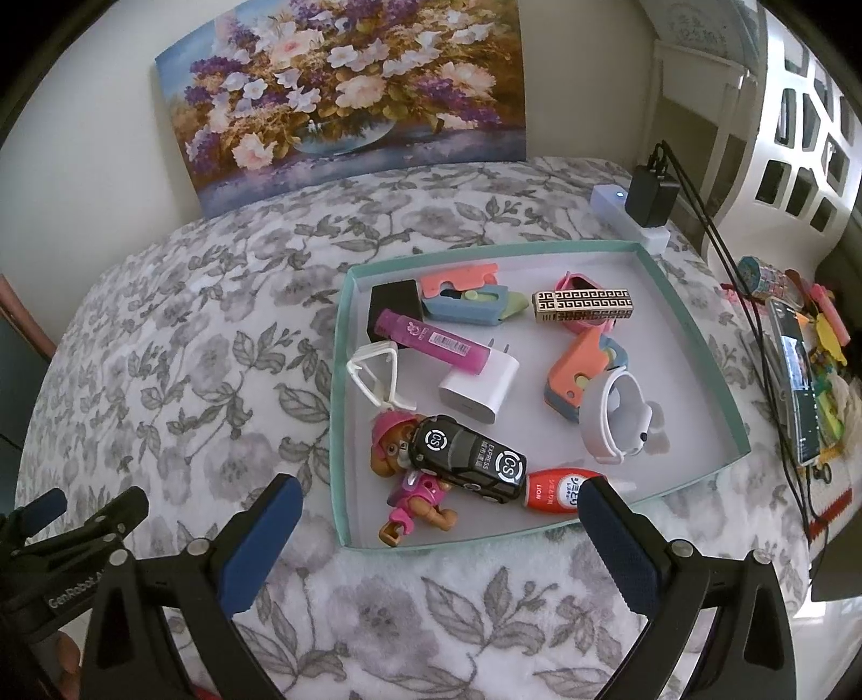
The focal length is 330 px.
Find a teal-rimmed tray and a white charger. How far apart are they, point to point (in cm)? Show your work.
Teal-rimmed tray: pixel (695, 334), depth ~ 21.6 cm
White charger: pixel (477, 385), depth ~ 20.6 cm
Difference in the image plane ~ 19.8 cm
Depth difference = 21.6 - 20.6 = 1.0 cm
Straight-line distance = sqrt(difference in the image plane**2 + depth difference**2) = sqrt(19.8**2 + 1.0**2) = 19.8 cm
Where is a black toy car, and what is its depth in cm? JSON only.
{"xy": [466, 458], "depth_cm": 16.9}
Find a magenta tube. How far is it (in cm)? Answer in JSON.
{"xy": [437, 342], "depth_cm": 21.1}
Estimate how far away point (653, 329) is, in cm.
24.6
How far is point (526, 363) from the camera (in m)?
0.24
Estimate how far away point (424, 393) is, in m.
0.24
